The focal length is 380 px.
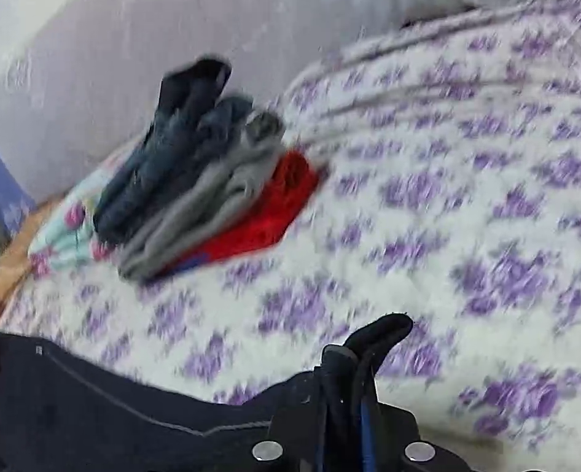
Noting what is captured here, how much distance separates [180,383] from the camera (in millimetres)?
261

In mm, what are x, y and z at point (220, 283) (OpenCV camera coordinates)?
(-67, 45, 358)

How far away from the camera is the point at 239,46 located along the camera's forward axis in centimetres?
75.3

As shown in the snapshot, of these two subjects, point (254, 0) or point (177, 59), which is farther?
point (177, 59)

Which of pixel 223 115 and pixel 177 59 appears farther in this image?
pixel 177 59

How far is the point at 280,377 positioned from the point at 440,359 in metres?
0.100

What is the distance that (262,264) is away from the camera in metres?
0.351

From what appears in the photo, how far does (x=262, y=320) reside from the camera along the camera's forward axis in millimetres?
283

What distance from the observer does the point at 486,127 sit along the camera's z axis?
399mm

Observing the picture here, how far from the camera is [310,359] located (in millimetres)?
229

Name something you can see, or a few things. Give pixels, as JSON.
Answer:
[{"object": "pants", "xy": [95, 418]}]

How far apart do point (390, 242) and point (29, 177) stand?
134.8 cm

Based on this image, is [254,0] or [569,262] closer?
[569,262]

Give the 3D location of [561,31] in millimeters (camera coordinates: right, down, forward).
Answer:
(381, -325, 396)

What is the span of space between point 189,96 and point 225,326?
0.777 ft

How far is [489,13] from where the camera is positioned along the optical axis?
494mm

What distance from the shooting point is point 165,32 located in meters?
0.766

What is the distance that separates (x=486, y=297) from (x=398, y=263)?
0.077 m
